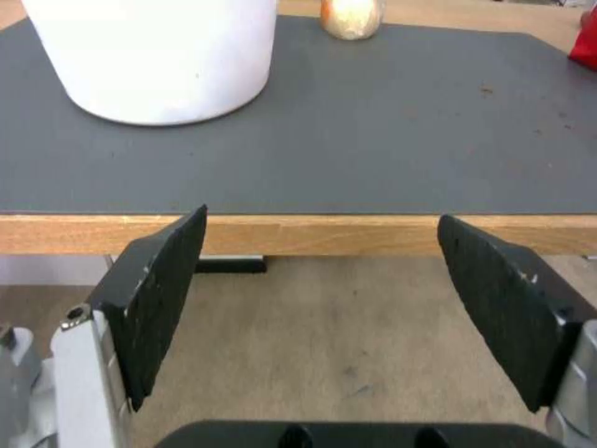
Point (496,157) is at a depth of 25.8 cm.
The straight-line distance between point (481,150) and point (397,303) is 90.0 cm.
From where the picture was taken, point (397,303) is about 110.0 cm away.
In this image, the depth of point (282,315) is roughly 103.3 cm.
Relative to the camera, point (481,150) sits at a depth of 26.2 cm.
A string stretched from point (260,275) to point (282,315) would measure 16.2 cm.
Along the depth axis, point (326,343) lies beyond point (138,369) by 89.5 cm.
